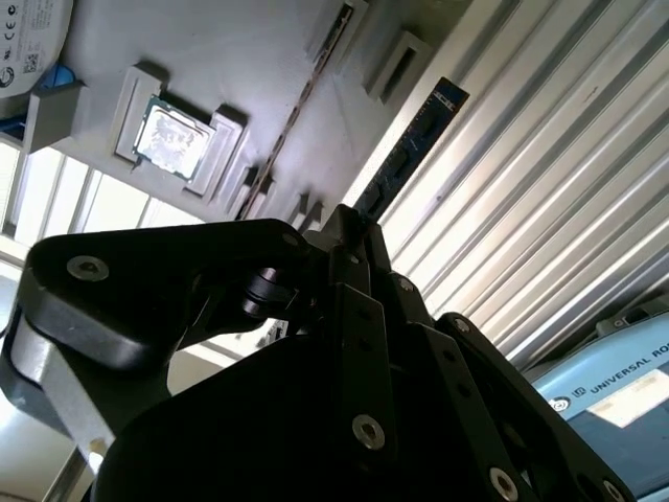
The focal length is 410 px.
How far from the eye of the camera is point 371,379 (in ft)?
0.242

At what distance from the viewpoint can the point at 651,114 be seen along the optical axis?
0.239 m

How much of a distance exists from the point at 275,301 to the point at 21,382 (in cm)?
5.4

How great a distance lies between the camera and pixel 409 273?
0.297 m

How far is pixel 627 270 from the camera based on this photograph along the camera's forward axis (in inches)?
11.60

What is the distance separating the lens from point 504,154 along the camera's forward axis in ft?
0.826

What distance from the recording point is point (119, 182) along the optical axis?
26.2cm

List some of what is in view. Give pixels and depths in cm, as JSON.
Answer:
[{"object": "ram", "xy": [413, 137], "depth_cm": 13.8}]

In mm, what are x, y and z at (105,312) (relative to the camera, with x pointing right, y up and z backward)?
(-37, -10, -67)

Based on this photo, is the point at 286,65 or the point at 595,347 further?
the point at 595,347

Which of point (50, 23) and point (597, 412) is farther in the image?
point (597, 412)

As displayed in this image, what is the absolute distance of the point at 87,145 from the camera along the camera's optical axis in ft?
0.798

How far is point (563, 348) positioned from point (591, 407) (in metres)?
0.047

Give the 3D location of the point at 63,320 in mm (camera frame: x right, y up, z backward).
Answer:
(-44, -11, -67)

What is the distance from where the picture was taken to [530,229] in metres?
0.278

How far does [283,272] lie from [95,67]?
0.638ft

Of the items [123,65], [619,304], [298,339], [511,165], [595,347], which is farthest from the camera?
[619,304]

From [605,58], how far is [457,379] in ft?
0.747
